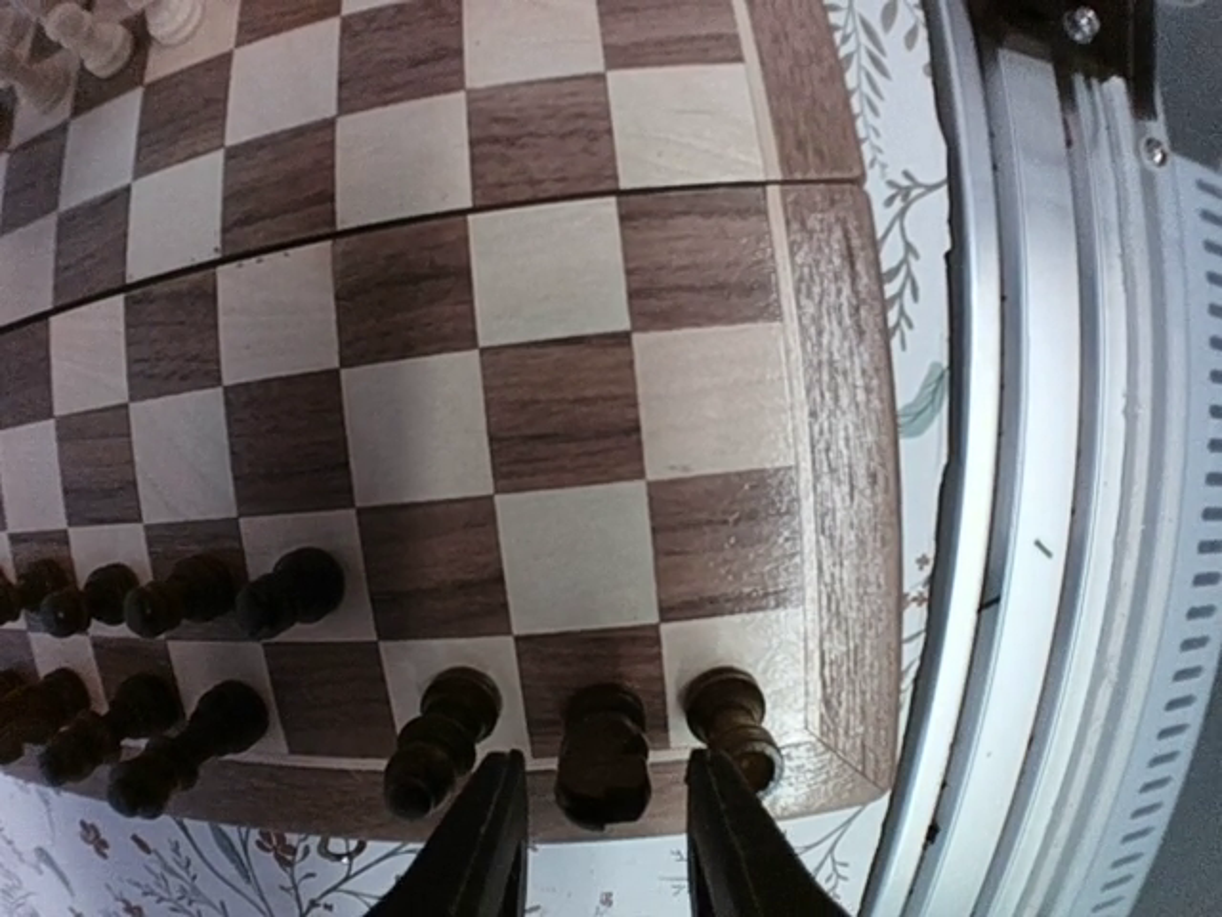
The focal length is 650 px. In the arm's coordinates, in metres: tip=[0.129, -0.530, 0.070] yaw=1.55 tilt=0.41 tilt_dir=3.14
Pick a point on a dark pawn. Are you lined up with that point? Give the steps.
Dark pawn: pixel (302, 587)
Going straight down, the gripper lands at: (608, 760)
Gap right in the image ~ -0.061 m
Gap up in the image ~ 0.024 m
Image right, in the arm's axes = (cos(yaw), sin(yaw)) = (cos(1.55), sin(1.55)) = (0.021, 1.000)
Image up, in the arm's axes = (-sin(yaw), cos(yaw)) = (-1.000, 0.021)
Move = gap right * image right + gap up * image up = -0.061 * (0.021, 1.000) + 0.024 * (-1.000, 0.021) = (-0.025, -0.060) m
Goal = tip + move = (0.129, -0.530) + (-0.025, -0.060) = (0.104, -0.590) m
Distance to move = sqrt((-0.025)**2 + (-0.060)**2) = 0.065 m
Lined up (within 0.02 m)? 0.065 >= 0.02, so no
